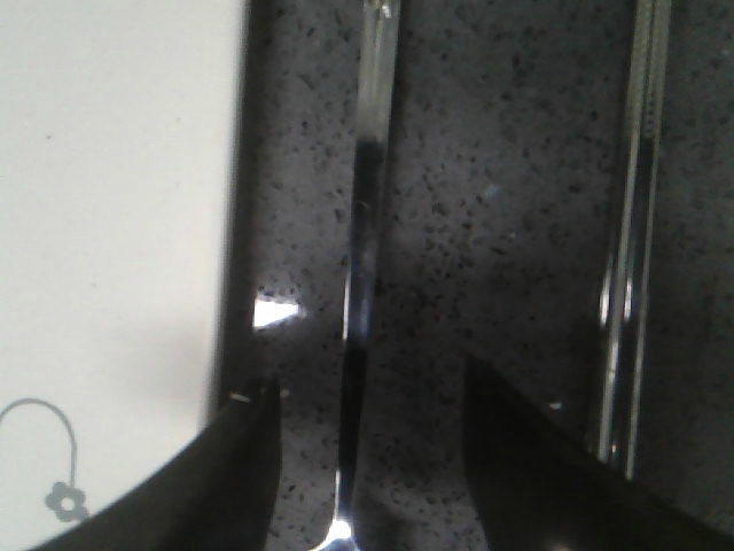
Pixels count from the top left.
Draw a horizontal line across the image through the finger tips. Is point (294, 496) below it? Yes.
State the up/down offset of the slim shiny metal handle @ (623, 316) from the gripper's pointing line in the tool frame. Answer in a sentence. Move 1 centimetre up.
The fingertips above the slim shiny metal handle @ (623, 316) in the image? No.
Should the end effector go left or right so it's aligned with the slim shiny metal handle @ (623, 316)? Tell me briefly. Right!
